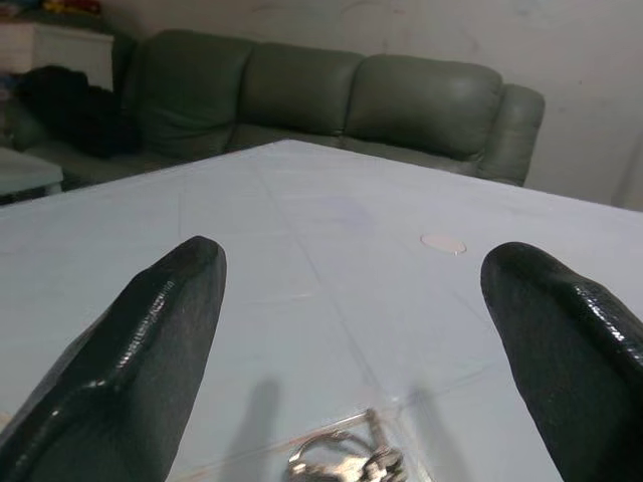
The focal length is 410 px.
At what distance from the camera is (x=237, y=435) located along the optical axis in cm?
18.1

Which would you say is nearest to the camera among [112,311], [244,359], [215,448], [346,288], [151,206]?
[112,311]

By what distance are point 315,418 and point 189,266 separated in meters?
0.142

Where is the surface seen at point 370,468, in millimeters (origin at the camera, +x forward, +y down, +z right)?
(171, 98, 22)

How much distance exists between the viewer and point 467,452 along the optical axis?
7.29 inches

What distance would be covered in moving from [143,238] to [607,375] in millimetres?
345

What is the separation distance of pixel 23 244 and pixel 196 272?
0.304 metres

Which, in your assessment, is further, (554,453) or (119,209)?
(119,209)

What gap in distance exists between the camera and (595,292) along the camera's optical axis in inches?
2.77

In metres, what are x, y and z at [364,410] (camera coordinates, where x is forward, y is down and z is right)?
(0.203, 0.086, 0.022)

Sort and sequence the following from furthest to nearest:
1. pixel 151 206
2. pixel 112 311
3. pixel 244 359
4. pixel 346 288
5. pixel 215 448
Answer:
1. pixel 151 206
2. pixel 346 288
3. pixel 244 359
4. pixel 215 448
5. pixel 112 311

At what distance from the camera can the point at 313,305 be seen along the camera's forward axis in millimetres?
285

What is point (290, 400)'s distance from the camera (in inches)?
8.00

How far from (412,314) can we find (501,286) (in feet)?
0.664

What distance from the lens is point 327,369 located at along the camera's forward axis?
8.94 inches

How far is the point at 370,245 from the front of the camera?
1.308 ft

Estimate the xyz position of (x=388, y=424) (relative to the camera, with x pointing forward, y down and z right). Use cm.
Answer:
(19.6, 9.0, 3.4)

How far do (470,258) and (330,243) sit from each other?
14.1 cm

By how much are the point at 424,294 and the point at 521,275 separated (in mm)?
241

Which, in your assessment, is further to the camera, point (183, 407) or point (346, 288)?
point (346, 288)

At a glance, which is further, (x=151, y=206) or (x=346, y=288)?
(x=151, y=206)

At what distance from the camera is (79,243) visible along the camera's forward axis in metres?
0.322

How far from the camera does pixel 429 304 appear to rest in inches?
12.06
